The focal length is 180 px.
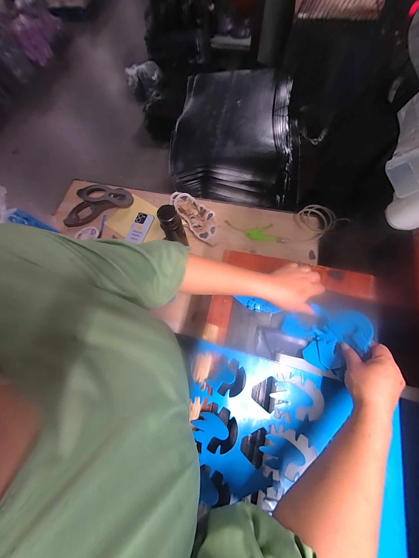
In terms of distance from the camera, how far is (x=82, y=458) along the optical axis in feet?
0.467

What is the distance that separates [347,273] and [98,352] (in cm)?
52.8

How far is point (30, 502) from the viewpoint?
11.2cm

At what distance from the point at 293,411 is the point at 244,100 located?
1.471 m

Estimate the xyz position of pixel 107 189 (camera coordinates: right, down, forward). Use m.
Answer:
(-0.494, -0.434, 0.880)

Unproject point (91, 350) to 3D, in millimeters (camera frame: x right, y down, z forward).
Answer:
(-122, 74, 188)

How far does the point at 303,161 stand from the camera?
4.313 feet

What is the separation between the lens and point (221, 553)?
188 mm

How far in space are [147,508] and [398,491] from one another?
0.387 metres

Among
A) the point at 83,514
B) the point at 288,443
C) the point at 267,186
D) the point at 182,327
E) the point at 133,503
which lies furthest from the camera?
the point at 267,186

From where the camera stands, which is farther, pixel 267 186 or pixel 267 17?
pixel 267 17

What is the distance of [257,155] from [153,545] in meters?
1.184

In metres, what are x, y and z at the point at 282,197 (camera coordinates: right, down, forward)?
(0.404, -0.449, 1.003)

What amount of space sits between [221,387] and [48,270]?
1.058 ft

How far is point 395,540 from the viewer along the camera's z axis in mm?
267

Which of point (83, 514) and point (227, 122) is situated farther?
point (227, 122)

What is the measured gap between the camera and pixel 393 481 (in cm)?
28.5

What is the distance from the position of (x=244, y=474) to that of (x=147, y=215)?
2.957 ft

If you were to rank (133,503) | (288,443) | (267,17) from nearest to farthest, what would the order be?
(133,503)
(288,443)
(267,17)

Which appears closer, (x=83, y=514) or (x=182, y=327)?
(x=83, y=514)

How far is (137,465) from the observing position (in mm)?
171

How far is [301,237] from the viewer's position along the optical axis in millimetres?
756

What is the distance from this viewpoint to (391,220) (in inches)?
8.86
